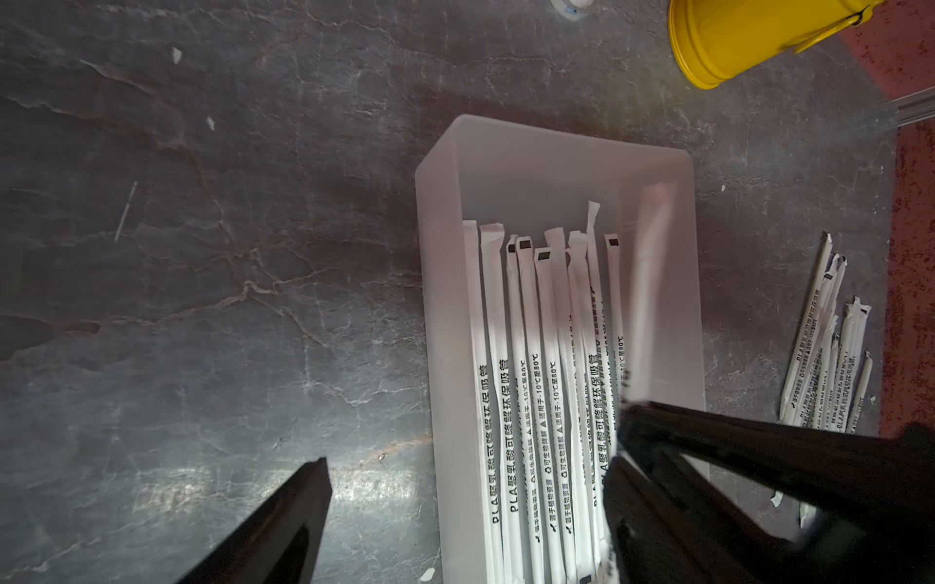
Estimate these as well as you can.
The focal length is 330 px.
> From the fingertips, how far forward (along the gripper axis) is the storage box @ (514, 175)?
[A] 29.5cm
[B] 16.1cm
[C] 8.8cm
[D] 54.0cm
[B] 16.1cm
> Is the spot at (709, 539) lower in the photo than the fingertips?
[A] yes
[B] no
[A] yes
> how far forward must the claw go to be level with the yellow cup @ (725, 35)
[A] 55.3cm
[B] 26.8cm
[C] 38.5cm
[B] 26.8cm
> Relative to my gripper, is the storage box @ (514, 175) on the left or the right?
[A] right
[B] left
[A] right
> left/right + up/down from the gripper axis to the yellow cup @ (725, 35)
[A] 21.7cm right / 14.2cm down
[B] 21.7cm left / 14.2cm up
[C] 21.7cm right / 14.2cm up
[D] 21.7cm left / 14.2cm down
[C] 21.7cm right / 14.2cm up
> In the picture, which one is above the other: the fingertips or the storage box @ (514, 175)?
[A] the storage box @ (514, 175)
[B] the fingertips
[A] the storage box @ (514, 175)
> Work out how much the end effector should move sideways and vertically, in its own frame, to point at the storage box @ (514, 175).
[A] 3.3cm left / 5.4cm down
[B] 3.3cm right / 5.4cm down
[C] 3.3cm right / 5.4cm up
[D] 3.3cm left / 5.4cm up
[C] 3.3cm right / 5.4cm up
